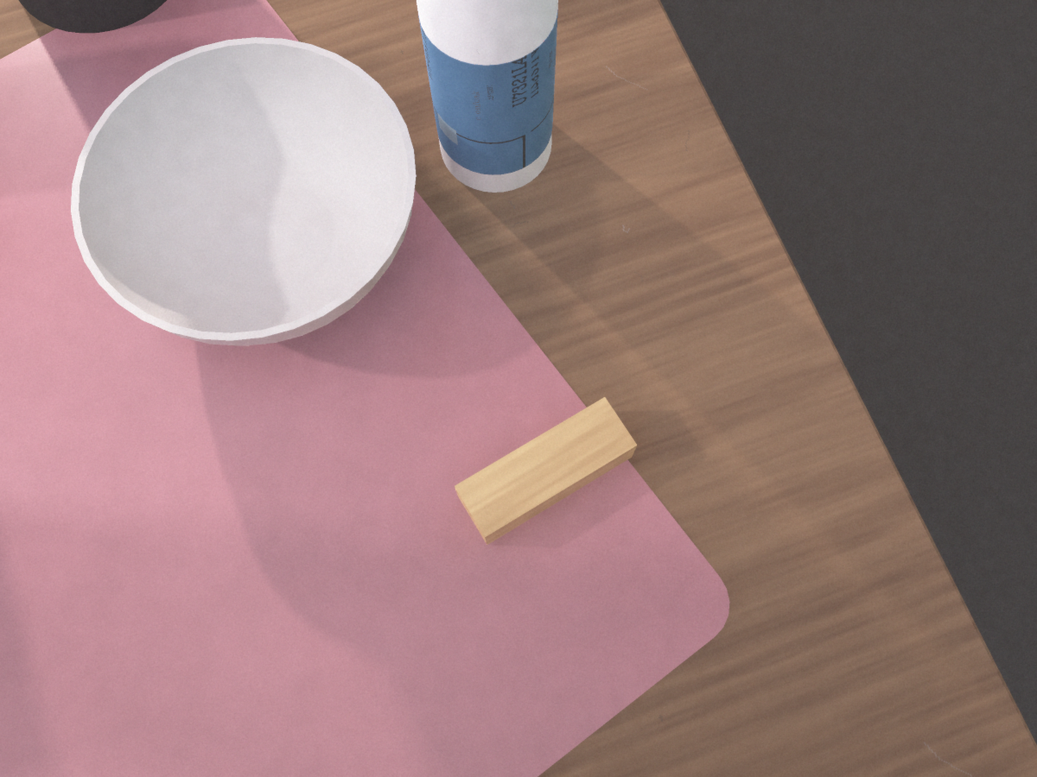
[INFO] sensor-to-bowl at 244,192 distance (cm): 41.0
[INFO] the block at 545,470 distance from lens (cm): 35.3
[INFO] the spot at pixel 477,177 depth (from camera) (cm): 40.4
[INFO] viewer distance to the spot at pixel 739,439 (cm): 37.7
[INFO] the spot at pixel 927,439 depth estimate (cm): 108.9
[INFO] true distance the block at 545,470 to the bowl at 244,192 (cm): 18.8
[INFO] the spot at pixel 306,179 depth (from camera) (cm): 41.1
